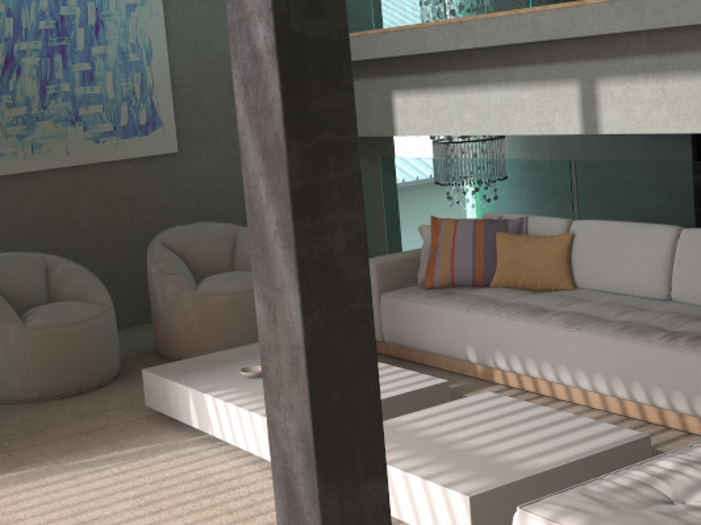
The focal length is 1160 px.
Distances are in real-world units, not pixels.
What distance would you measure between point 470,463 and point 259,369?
1769mm

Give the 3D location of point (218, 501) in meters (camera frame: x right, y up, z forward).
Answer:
(-0.55, -0.99, 4.85)

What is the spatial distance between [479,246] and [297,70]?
5325mm

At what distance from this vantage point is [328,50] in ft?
5.18

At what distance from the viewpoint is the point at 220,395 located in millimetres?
5532

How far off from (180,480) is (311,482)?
362 cm

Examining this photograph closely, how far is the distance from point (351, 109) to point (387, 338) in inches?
211

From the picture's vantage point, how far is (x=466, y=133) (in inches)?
310

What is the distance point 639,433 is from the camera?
15.0ft

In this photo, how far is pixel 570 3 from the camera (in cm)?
654

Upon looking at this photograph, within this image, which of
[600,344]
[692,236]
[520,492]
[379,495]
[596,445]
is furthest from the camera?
[692,236]

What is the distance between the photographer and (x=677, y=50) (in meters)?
6.39

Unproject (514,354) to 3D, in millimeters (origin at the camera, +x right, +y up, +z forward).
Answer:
(826, -464, 6028)

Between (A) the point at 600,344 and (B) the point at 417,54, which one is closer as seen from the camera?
(A) the point at 600,344

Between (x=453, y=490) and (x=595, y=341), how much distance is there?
5.58 feet

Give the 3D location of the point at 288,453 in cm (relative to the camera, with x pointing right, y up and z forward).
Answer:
(-9, -27, 168)

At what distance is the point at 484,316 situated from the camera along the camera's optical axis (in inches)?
244

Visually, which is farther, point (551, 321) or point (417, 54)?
point (417, 54)

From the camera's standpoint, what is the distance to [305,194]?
5.17 ft

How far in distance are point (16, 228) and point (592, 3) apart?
4.07 m

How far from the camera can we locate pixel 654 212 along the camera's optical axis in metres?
7.37

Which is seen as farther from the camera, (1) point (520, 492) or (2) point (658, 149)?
(2) point (658, 149)

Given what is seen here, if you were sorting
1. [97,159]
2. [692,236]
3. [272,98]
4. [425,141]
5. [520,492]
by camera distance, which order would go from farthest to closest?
[425,141] > [97,159] > [692,236] > [520,492] > [272,98]
